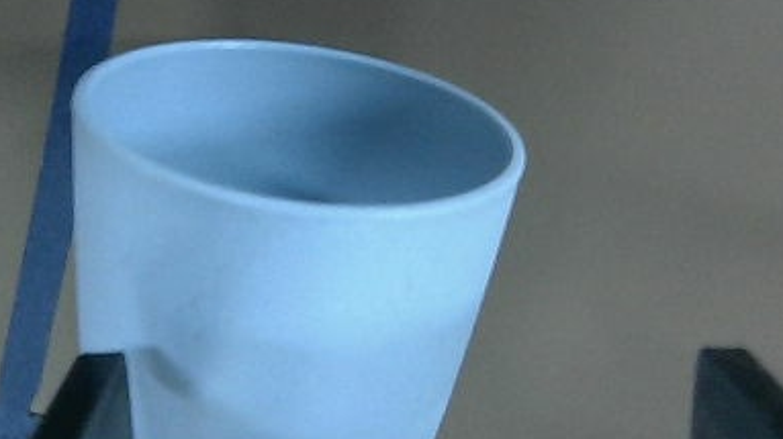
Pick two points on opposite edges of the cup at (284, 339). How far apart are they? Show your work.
Physical size ≈ 6.7 cm
Opposite edges: (82, 339), (467, 339)
Size in the image = 467 − 82 = 385 px
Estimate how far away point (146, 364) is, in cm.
15.5
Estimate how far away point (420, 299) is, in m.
0.15
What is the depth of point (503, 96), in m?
0.21
